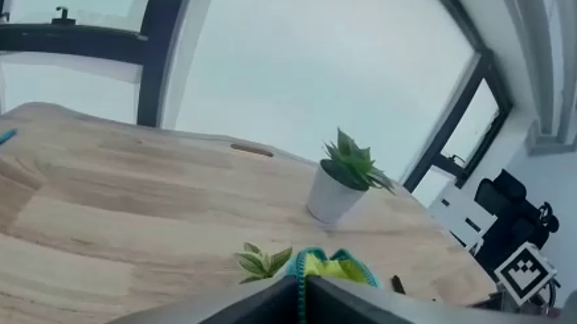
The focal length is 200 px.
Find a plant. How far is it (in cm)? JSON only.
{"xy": [261, 265], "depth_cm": 17.7}
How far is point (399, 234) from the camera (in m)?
0.47
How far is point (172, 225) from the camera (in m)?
0.24
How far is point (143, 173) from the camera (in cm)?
29.5
